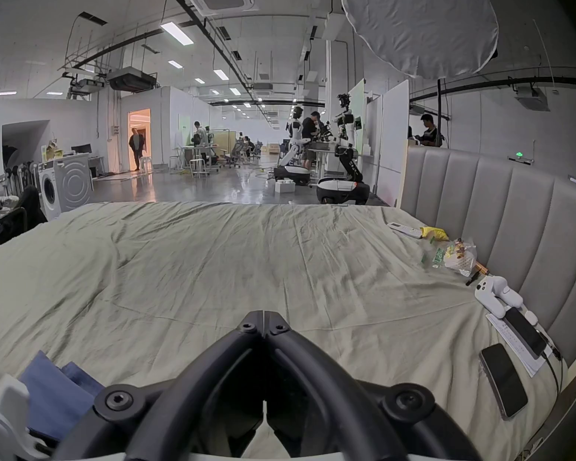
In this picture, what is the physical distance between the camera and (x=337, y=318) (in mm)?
367

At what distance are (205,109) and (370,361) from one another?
312.27 inches

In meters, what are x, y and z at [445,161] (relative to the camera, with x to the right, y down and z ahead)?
(0.654, -0.273, 0.684)

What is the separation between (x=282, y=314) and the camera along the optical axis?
368 millimetres

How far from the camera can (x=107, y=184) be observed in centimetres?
412.4

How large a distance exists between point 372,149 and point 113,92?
8.11 metres

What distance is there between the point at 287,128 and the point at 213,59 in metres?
4.50

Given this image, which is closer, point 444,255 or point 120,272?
point 120,272

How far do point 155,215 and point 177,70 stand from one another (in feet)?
25.43

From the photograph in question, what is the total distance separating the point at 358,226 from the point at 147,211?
36.82 inches

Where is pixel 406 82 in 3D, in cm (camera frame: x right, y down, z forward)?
(152.6, -178.8, 193.6)

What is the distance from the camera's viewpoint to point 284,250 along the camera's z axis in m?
0.60

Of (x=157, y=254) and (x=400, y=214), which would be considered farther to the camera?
(x=400, y=214)

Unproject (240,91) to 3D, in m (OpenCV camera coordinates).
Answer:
(-1.565, -4.913, 6.261)

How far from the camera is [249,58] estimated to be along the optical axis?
18.823ft

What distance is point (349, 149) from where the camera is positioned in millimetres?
2495

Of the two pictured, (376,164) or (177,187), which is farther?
(177,187)

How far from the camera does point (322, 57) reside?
516.9cm

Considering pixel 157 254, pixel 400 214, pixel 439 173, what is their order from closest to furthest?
1. pixel 157 254
2. pixel 439 173
3. pixel 400 214

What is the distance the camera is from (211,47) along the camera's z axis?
15.111 feet

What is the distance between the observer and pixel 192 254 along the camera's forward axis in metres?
0.53

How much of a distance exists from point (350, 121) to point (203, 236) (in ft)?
7.83

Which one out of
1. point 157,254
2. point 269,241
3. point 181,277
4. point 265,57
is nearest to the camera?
point 181,277
